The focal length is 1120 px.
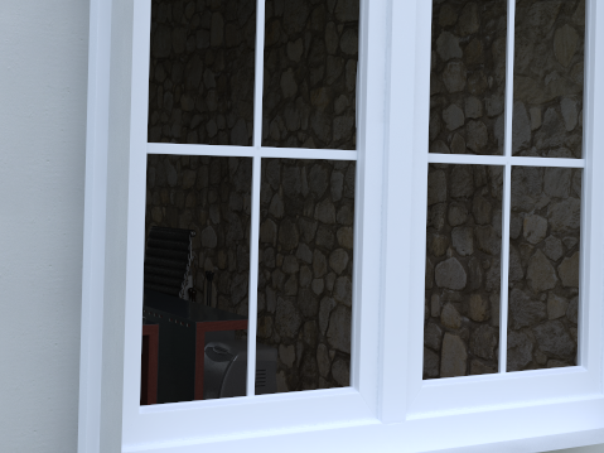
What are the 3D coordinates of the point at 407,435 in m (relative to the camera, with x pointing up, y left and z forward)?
(-0.51, -0.26, 2.74)

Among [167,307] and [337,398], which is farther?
[167,307]

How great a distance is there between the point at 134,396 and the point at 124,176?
1.60ft

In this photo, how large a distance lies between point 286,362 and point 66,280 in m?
3.83

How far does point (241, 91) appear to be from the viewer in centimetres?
666

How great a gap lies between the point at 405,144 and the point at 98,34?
80 centimetres

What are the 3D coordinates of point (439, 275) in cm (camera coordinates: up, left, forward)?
(-22, -61, 495)

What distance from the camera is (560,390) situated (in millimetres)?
2995

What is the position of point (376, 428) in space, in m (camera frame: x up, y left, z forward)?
(-0.48, -0.18, 2.69)

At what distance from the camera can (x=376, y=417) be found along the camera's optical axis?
2.71m

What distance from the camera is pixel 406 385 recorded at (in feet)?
9.00

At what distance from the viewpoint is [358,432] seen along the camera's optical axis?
2.67 meters

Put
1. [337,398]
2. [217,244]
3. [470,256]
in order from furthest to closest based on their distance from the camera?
[217,244], [470,256], [337,398]

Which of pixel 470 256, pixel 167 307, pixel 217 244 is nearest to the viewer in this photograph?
pixel 470 256

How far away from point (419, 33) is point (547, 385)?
100cm

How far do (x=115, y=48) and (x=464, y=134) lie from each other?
2.74 metres

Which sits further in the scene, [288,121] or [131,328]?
[288,121]

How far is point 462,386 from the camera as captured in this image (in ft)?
9.29

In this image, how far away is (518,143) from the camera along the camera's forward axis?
4.49m

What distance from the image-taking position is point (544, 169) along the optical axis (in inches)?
171

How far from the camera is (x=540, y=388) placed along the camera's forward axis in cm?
296

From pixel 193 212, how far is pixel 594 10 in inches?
179

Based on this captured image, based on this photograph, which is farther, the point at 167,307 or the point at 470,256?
the point at 167,307
